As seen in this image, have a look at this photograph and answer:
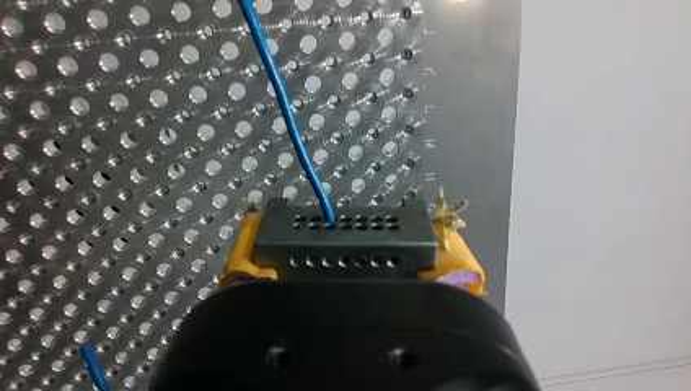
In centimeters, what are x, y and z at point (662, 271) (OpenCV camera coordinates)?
(76.6, 15.1, 119.7)

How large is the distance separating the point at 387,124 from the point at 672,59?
2.907 ft

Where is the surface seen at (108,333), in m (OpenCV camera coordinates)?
(-0.166, 0.086, 0.341)

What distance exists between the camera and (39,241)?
1.012ft

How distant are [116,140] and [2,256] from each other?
11.0 cm

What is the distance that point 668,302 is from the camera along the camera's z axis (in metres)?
1.236

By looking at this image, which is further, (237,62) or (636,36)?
(636,36)

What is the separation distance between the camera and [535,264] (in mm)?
1157

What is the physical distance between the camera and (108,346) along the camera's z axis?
34.6 centimetres

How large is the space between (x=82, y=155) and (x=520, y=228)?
98.9cm

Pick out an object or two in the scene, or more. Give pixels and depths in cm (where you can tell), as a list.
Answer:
- black connector (343, 245)
- perforated table (98, 163): 29.3 cm
- blue cable (286, 98)

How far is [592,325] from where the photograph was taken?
1.244 metres

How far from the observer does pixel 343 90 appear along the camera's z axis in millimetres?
290

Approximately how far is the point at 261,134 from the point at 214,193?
0.158ft

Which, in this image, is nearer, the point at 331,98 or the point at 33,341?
the point at 331,98

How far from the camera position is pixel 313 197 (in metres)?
0.314

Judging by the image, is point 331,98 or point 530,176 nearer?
point 331,98

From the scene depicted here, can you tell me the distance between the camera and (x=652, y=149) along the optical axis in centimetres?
105.6
